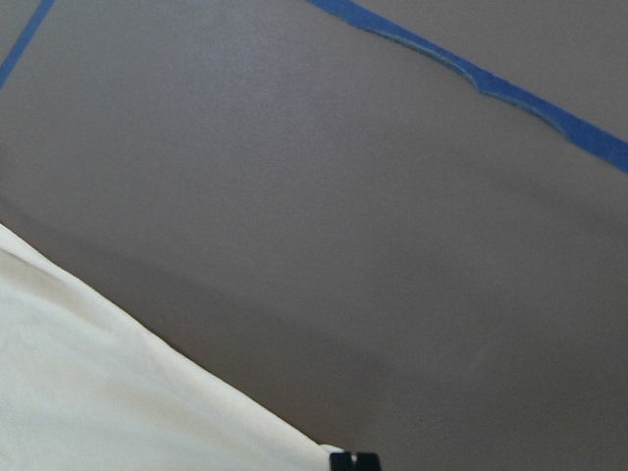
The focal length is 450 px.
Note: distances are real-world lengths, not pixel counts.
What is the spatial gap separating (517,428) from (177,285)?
16.3 centimetres

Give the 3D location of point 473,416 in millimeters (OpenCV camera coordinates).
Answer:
(61, 71, 176)

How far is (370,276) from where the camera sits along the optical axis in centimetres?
19.7

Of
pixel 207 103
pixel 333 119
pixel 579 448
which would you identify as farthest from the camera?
pixel 207 103

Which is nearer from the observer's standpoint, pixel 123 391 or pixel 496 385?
pixel 496 385

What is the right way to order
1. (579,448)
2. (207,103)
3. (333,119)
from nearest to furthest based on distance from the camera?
(579,448) → (333,119) → (207,103)

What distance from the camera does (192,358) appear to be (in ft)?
0.72

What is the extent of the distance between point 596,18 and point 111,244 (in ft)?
0.82

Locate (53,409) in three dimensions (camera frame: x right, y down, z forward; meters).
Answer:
(-0.138, 0.092, 0.238)

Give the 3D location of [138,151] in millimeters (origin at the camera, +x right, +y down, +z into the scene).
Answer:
(-96, -45, 246)

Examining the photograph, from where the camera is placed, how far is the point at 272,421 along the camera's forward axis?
19.1 cm

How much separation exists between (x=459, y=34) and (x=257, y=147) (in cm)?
10.5

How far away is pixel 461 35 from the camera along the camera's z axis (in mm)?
198

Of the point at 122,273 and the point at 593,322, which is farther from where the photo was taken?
the point at 122,273

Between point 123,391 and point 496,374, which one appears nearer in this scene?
point 496,374

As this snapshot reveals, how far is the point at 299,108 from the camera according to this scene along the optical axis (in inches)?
8.61

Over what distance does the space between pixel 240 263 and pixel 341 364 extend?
6.7cm

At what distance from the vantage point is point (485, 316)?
180 millimetres

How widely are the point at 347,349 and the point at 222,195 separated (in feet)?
0.32

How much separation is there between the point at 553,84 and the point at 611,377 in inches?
4.51

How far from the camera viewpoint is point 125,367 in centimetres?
22.9

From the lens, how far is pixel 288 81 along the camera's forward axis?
223 mm

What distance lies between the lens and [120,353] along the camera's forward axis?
23.1 cm
